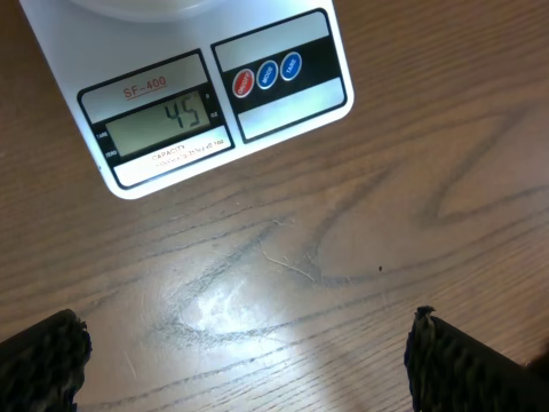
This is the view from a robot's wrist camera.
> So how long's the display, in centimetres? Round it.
The physical length of the display comes to roughly 5 centimeters.
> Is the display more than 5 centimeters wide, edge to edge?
Nope
